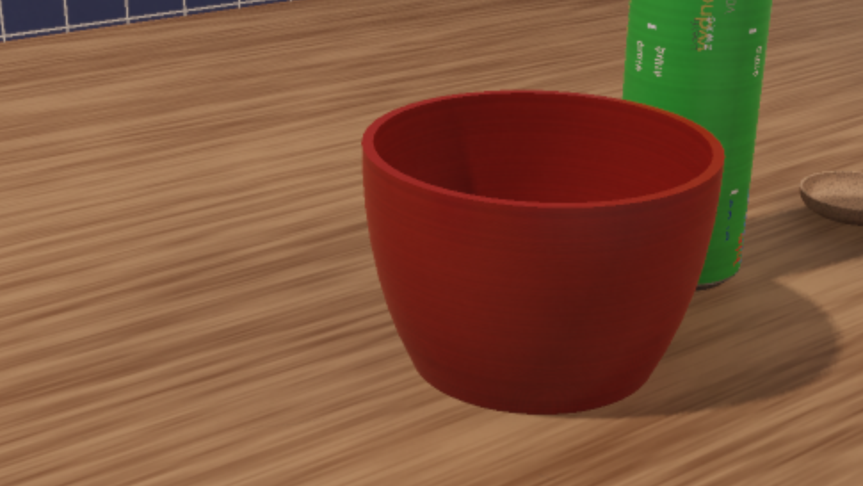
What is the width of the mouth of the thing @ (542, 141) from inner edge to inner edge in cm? 11.3 cm
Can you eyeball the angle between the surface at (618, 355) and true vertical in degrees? 16°
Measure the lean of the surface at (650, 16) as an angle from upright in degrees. 0°
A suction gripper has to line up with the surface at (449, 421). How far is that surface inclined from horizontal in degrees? 0°
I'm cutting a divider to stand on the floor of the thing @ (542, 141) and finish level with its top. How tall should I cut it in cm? 7.8 cm
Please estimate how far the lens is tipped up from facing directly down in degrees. 67°
